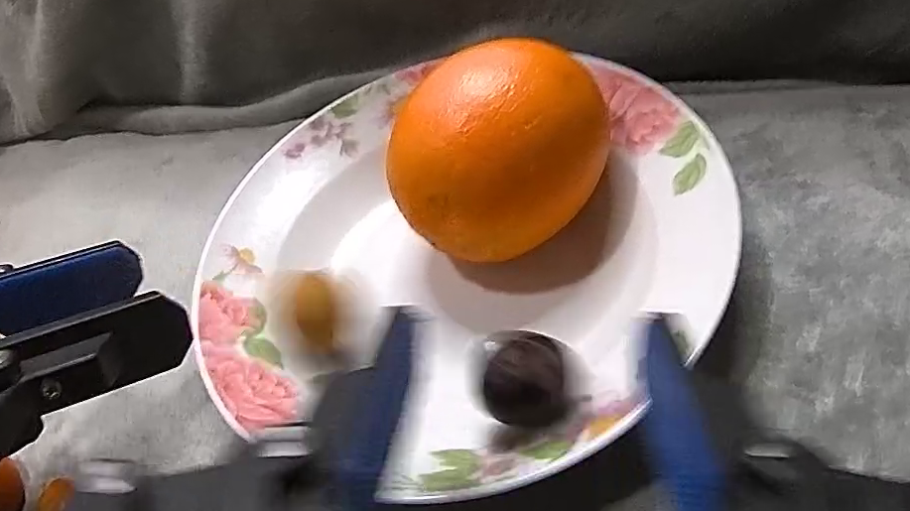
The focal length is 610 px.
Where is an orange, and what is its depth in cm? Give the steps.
Pixel: (499, 138)
Edges: (424, 237), (573, 57)
Apparent size = √((573 - 424)² + (237 - 57)²) = 234 px
Physical size ≈ 7.1 cm
Depth = focal length · physical size / apparent size = 610 · 7.1 / 234 = 18.5 cm
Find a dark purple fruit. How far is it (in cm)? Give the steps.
Pixel: (521, 384)
Edges: (481, 380), (566, 380)
Apparent size = 566 - 481 = 85 px
Physical size ≈ 2.0 cm
Depth = focal length · physical size / apparent size = 610 · 2.0 / 85 = 14.4 cm
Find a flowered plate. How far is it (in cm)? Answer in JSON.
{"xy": [654, 240], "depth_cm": 18.4}
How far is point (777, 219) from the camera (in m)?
0.196
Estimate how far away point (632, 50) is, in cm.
25.9
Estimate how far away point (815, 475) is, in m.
0.069
